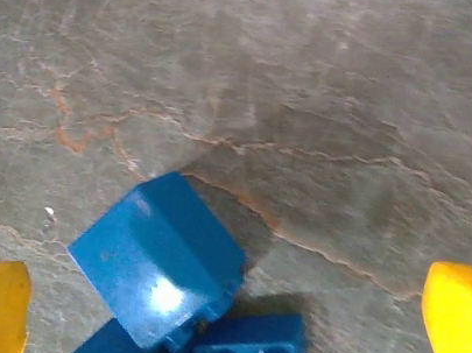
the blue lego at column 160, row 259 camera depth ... 12.7 cm
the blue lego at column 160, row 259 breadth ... 4.1 cm
